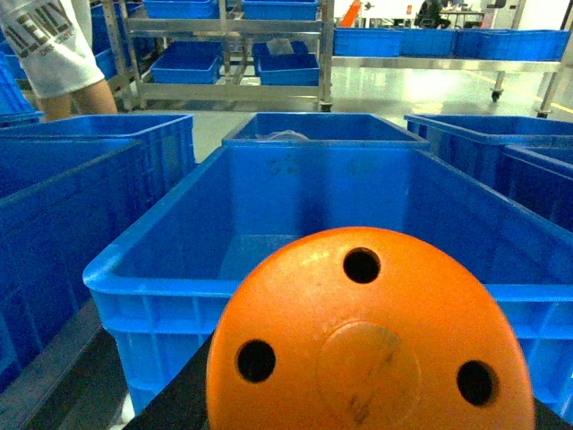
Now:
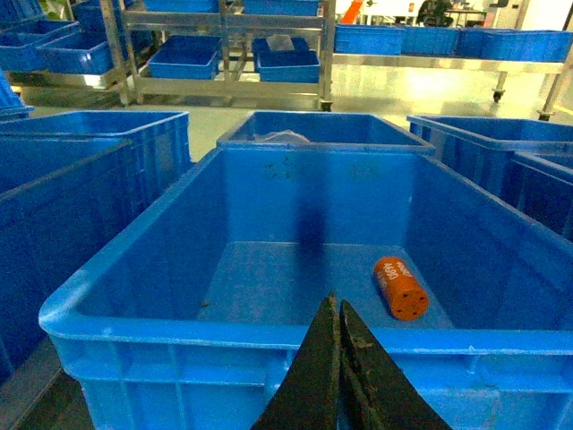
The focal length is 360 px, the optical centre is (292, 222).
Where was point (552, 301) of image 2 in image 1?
[531, 273]
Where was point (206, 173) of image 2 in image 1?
[214, 168]
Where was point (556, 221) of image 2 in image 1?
[545, 208]
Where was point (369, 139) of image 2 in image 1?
[367, 136]
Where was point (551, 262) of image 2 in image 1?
[530, 238]
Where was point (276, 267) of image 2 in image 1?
hidden
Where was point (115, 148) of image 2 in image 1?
[126, 147]
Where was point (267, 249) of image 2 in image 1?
[271, 241]
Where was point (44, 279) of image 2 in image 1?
[66, 266]
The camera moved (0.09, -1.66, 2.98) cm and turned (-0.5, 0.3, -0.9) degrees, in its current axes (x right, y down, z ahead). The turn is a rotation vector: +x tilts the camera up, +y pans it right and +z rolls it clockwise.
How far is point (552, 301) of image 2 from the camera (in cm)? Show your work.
Match in image 1: (531, 273)
Lens distortion: small
With the camera's turn undone = (531, 273) rotated by (0.5, -0.3, 0.9) degrees = (527, 273)
Shift in y = 273 - 301 = -28 px
Pixels from centre = 273 - 222 = 51 px
Depth = (focal length * move down - pixels from centre * move ahead) / shift = (360 * (-1.66) - 51 * 2.98) / (-28) = (-597.6 - 151.98) / (-28) = -749.58 / (-28) = 26.8 cm
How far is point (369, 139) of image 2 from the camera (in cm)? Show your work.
Match in image 1: (367, 136)
Lens distortion: small
With the camera's turn undone = (367, 136) rotated by (0.5, -0.3, 0.9) degrees = (367, 134)
Shift in y = 134 - 139 = -5 px, too small to triangulate
Estimated depth ≈ 98.2 cm
